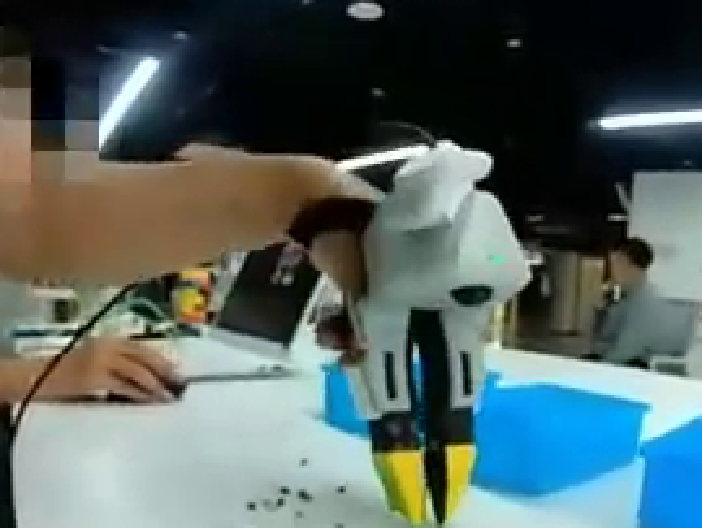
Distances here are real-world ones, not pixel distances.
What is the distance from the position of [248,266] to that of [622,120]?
12.234 feet

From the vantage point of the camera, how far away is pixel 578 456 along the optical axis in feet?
1.179

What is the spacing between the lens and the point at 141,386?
0.571 metres

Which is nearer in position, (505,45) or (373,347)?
(373,347)

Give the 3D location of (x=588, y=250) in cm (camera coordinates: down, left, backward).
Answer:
(-15.4, -209.3, -456.4)

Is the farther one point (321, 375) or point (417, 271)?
point (321, 375)

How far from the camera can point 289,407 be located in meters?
0.603

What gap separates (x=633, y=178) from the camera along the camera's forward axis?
14.850 feet

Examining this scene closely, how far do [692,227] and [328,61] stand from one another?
324.7 centimetres

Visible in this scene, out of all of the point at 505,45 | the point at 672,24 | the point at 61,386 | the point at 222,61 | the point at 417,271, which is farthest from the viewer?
the point at 222,61

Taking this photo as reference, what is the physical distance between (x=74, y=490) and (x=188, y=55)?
14.371 feet

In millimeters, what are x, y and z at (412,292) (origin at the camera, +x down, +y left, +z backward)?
(15, -32, -282)

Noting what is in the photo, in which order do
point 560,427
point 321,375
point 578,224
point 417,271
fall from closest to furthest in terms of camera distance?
point 417,271 → point 560,427 → point 321,375 → point 578,224

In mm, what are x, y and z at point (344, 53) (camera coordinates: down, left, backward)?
(-1563, 125, -3904)

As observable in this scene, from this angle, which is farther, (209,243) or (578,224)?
(578,224)

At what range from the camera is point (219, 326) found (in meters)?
1.057

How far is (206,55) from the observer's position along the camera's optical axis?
4103 mm

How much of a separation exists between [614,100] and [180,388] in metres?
3.939

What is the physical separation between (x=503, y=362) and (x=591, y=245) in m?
3.910

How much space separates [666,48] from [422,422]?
3.381 metres

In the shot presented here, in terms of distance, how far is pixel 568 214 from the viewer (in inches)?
185.27

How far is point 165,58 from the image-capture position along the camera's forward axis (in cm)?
414.9

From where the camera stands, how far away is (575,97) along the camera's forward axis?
12.425 feet
